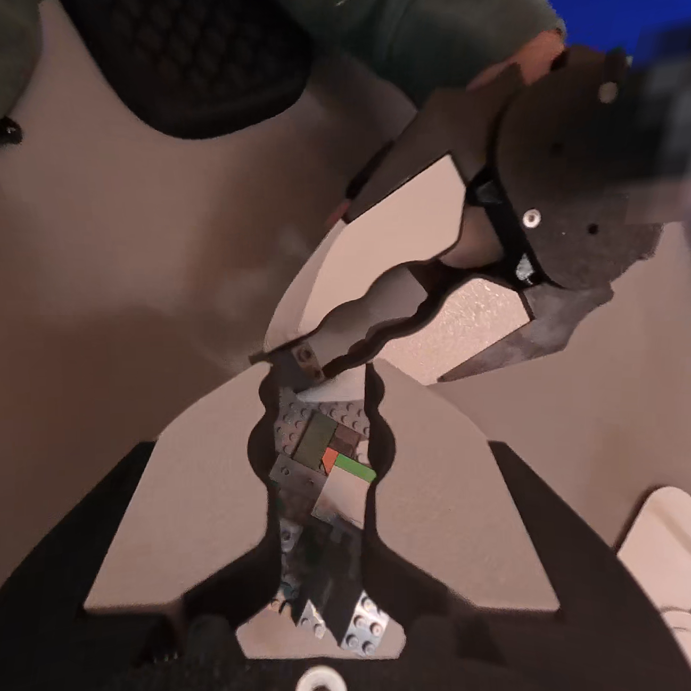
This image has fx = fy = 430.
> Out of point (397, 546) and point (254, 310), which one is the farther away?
point (254, 310)
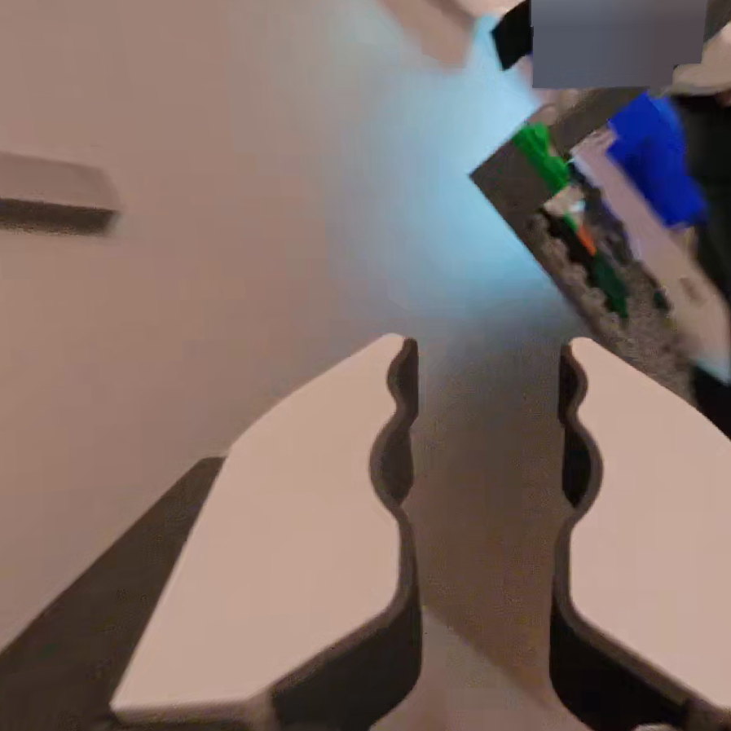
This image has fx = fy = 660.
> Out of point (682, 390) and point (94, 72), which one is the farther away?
point (94, 72)
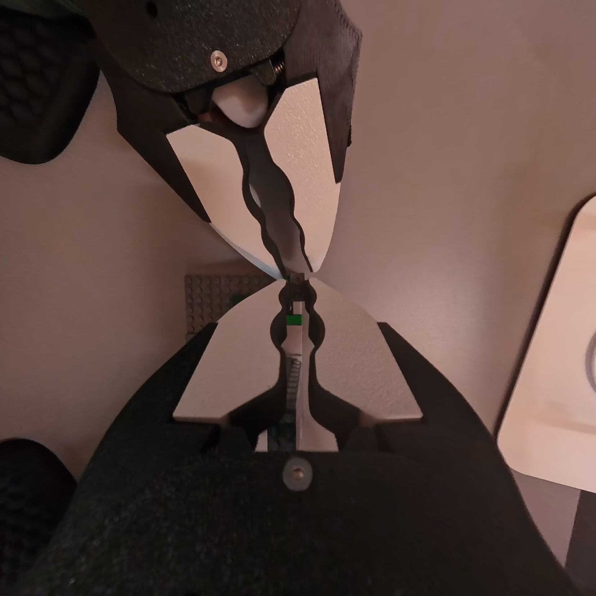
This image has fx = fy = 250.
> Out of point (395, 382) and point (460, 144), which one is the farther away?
point (460, 144)
